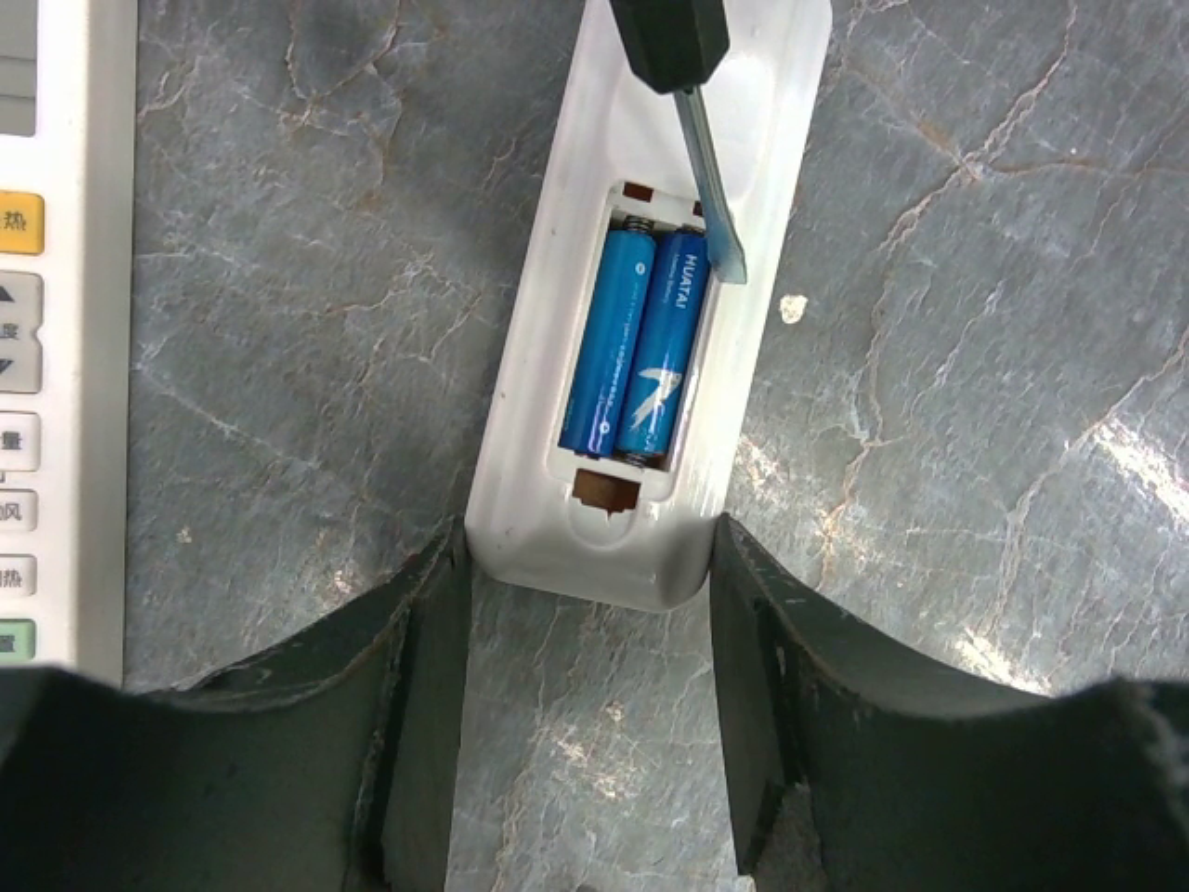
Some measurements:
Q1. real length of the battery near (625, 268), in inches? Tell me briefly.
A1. 1.9 inches end to end.

